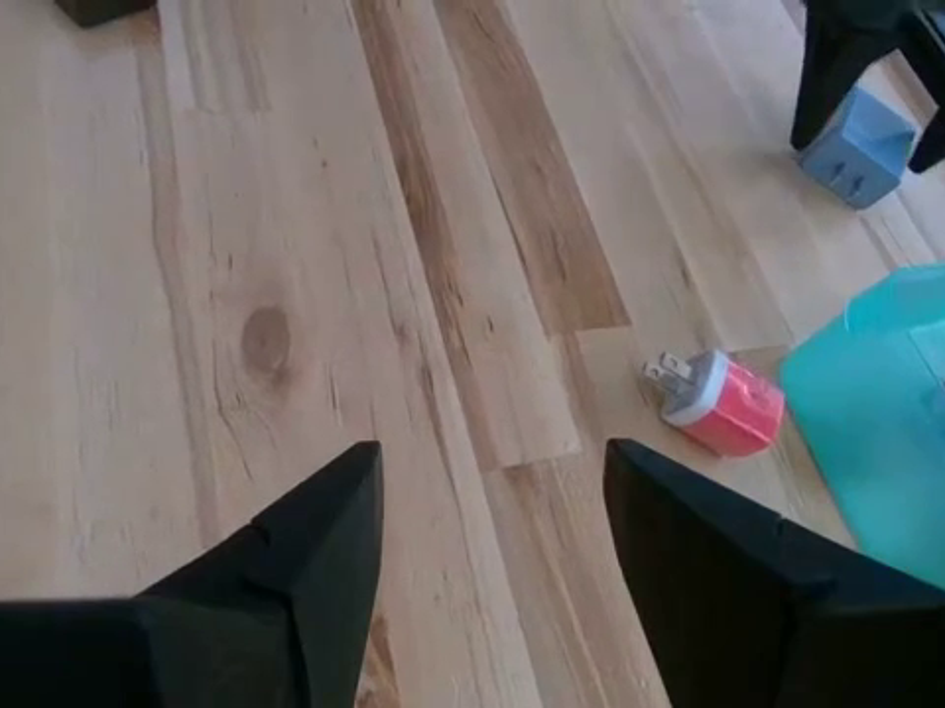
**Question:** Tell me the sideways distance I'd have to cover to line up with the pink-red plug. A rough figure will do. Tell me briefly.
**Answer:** 93 millimetres to the right, more or less.

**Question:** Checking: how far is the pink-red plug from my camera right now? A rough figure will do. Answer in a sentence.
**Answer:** The pink-red plug sits about 238 millimetres away.

